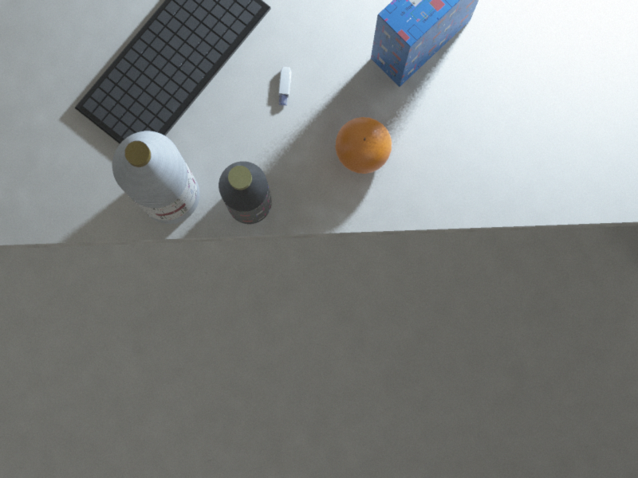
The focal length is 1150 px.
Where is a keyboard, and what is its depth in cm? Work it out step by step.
Pixel: (169, 64)
Endpoints: (139, 30), (206, 86)
Span in the image = √((206 - 139)² + (86 - 30)²) = 87 px
True span ≈ 13.1 cm
Distance = focal length · true span / span in the image = 1150 · 13.1 / 87 = 173.2 cm
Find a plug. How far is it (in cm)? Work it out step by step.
Pixel: (284, 85)
Endpoints: (282, 104), (286, 67)
Span in the image = √((286 - 282)² + (104 - 67)²) = 37 px
True span ≈ 5.6 cm
Distance = focal length · true span / span in the image = 1150 · 5.6 / 37 = 174.1 cm
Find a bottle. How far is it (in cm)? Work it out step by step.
Pixel: (246, 192)
Endpoints: (225, 202), (266, 182)
Span in the image = √((266 - 225)² + (202 - 182)²) = 46 px
True span ≈ 6.2 cm
Distance = focal length · true span / span in the image = 1150 · 6.2 / 46 = 155.0 cm
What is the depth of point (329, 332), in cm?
247.0
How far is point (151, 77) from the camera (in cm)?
170.6
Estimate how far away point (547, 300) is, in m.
2.479
